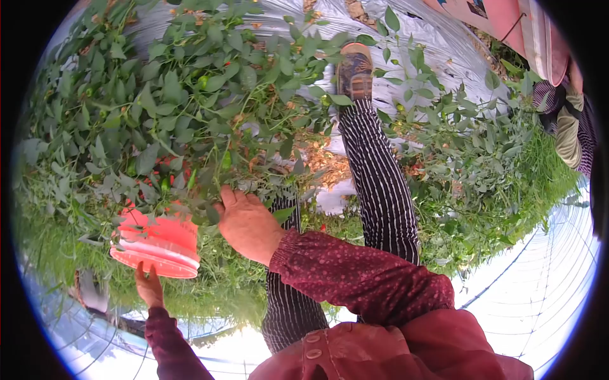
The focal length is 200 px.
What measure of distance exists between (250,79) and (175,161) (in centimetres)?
16.9

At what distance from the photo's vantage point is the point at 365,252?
0.23 metres

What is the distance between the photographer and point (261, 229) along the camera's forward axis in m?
0.26

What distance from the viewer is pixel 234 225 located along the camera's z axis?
0.26 meters

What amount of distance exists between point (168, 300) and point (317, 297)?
227.0cm

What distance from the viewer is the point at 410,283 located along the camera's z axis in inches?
7.18

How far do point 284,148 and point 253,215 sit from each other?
0.27 metres

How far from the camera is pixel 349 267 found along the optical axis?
0.689 ft

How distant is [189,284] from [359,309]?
148.7 cm

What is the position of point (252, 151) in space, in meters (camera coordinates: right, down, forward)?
(-0.116, -0.086, 0.400)

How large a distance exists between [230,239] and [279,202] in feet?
1.13

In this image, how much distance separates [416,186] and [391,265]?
1.652ft

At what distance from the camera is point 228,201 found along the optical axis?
0.28m

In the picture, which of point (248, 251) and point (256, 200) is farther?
point (256, 200)

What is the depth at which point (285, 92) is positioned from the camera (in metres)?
0.28

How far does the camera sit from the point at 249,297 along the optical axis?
1.50m

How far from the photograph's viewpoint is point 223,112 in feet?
0.75

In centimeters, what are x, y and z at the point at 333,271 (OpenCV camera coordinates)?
(3.0, 9.0, 20.7)

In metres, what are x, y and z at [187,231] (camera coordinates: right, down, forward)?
(-0.344, 0.113, 0.480)
